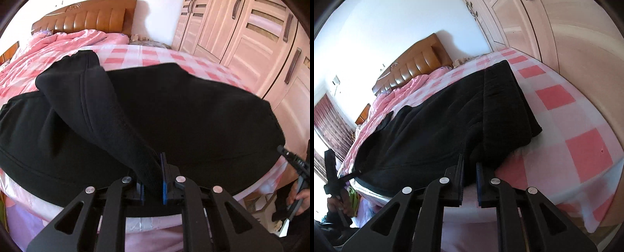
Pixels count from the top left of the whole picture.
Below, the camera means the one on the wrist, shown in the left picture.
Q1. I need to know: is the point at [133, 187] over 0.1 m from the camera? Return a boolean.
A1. False

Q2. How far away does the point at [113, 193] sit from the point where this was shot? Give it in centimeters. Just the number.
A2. 6

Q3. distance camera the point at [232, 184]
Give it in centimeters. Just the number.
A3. 13

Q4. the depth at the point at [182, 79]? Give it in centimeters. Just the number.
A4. 24

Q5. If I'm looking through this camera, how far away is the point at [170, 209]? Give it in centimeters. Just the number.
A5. 11

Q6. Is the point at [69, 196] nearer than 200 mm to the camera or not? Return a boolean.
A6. True

